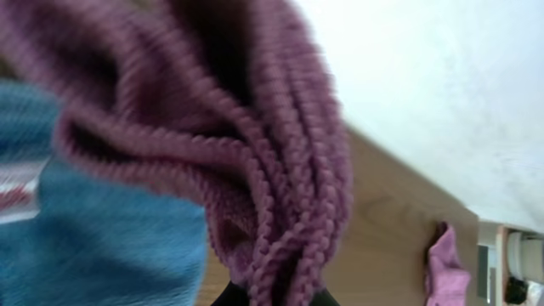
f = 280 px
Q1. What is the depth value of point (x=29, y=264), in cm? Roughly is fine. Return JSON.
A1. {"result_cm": 16}

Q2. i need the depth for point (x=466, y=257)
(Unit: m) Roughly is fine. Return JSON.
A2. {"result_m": 0.77}

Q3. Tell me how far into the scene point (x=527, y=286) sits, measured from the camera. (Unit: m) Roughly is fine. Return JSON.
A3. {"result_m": 1.06}

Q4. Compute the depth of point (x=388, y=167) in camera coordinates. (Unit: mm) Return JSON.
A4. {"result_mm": 492}

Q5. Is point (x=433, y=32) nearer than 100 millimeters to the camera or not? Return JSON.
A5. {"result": false}

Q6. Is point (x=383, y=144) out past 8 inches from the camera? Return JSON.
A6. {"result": true}

